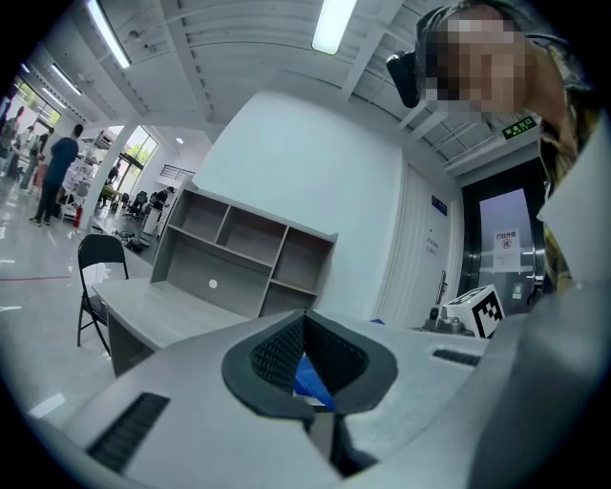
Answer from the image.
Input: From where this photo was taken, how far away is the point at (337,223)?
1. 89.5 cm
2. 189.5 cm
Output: 1. 89.5 cm
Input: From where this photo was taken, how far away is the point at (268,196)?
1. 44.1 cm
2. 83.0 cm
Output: 2. 83.0 cm
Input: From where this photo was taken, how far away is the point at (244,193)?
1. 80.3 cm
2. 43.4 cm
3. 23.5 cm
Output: 1. 80.3 cm
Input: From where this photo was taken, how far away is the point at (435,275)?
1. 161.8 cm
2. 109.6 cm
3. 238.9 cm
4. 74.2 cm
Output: 2. 109.6 cm
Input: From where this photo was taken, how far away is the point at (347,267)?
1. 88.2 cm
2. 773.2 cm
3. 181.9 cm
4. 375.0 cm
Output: 1. 88.2 cm
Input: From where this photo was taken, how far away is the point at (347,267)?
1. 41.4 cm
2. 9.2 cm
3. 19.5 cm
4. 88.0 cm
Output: 4. 88.0 cm
